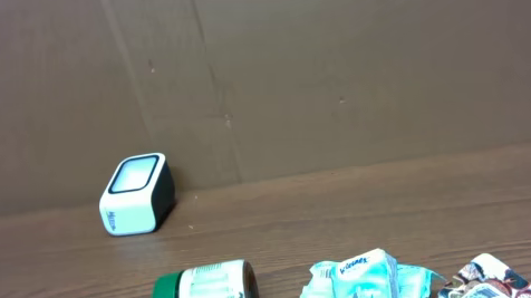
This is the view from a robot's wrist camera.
[request] Should a person facing the camera turn left to look at the scanner?
[reply] no
[request] Which way should the scanner be pushed to move it toward the middle of the photo, right or left?
[reply] right
